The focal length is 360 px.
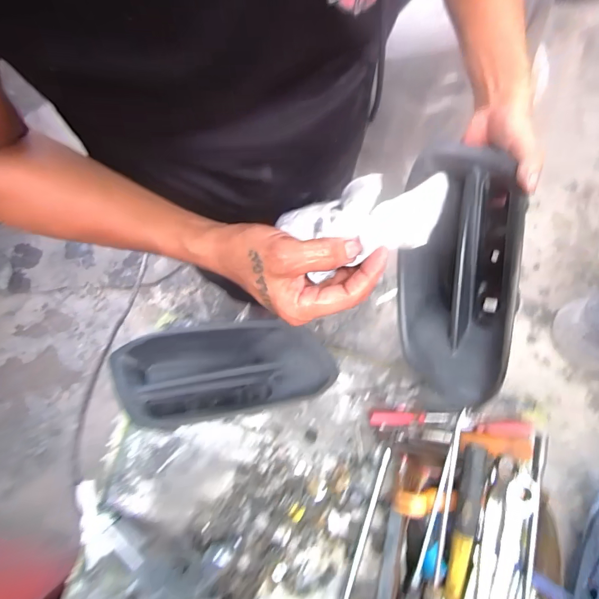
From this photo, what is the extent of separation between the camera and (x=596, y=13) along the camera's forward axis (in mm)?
1711

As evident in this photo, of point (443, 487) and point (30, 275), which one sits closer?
point (443, 487)

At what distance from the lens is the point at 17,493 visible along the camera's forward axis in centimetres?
111.5

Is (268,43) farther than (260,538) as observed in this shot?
No

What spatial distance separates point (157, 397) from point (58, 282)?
111.5 centimetres

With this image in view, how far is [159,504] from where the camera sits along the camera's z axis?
0.49 meters

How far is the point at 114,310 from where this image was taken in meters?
1.28

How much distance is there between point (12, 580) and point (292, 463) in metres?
1.00

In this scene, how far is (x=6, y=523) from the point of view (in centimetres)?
105.9

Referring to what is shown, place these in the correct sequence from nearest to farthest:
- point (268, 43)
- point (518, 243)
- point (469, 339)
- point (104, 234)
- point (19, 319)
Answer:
point (268, 43)
point (104, 234)
point (518, 243)
point (469, 339)
point (19, 319)

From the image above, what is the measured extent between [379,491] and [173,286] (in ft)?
3.49

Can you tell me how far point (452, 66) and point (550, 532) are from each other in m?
1.19

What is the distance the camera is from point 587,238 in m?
1.45

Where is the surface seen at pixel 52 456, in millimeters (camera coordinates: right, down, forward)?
(-830, 526, 1194)

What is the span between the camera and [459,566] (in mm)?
410

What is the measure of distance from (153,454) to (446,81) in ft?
4.14

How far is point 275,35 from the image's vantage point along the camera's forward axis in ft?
0.73

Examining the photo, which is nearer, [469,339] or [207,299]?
[469,339]

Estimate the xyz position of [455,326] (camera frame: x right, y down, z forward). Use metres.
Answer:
(0.180, 0.031, 0.412)

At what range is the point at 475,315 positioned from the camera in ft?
1.42

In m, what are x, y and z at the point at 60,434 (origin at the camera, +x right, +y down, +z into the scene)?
(-0.814, 0.459, 1.214)

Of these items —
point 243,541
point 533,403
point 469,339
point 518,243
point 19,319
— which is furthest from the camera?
point 19,319

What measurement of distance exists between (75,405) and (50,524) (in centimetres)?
35.2
